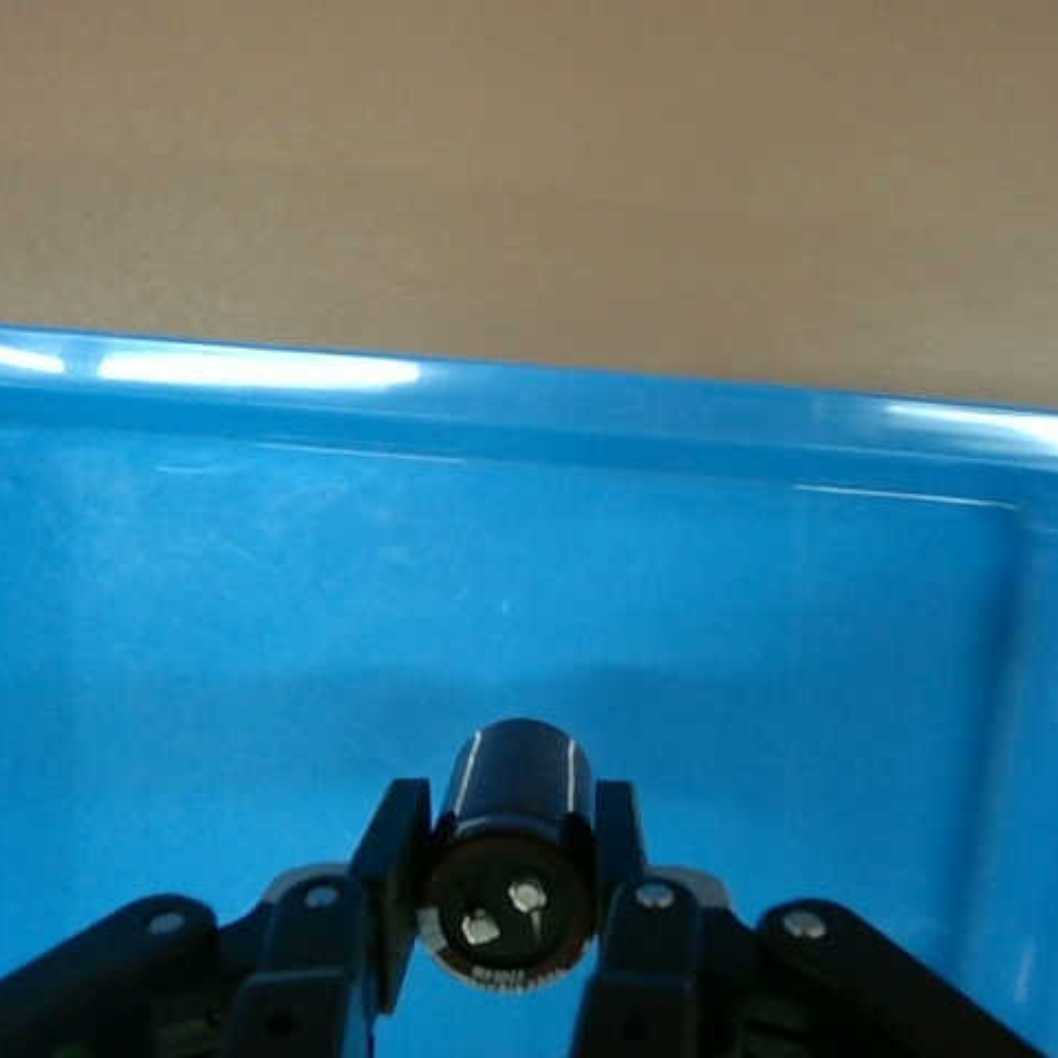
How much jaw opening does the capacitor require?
1.0 in
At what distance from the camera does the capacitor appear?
5.2 in
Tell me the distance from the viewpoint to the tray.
8.8 in
